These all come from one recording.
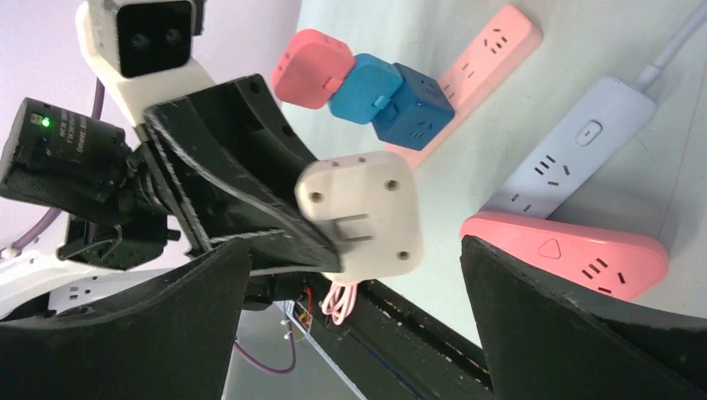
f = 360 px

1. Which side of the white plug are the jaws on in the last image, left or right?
left
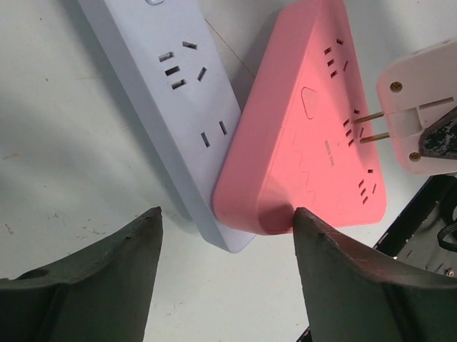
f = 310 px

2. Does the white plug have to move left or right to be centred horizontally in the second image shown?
right
